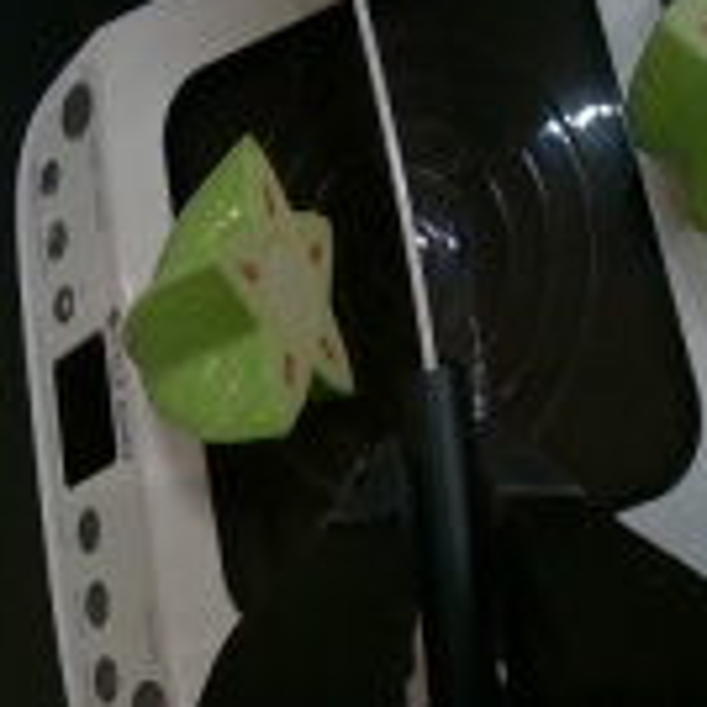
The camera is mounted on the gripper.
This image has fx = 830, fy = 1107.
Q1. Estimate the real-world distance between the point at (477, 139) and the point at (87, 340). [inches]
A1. Estimated: 4.3 in.

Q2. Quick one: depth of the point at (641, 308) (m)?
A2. Roughly 0.178 m.

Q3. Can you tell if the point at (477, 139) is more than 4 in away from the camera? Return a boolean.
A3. True

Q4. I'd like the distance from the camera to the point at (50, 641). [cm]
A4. It's 24.3 cm away.

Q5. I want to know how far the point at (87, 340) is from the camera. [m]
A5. I'd say 0.222 m.

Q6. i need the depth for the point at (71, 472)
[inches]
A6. Looks like 8.8 in.

